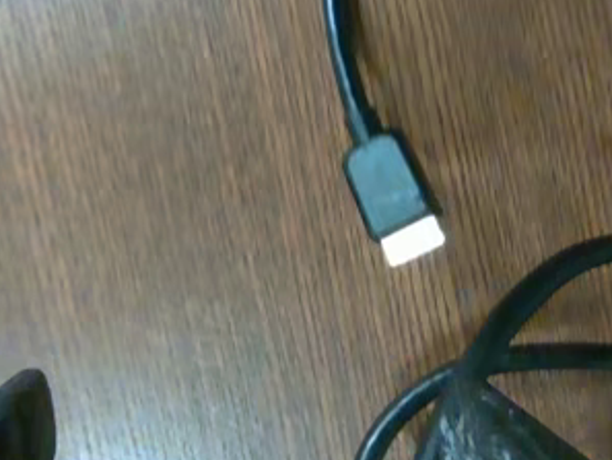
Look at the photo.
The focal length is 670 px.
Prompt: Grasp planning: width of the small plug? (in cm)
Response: ~1.4 centimeters

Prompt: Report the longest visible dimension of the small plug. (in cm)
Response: ~2.6 centimeters

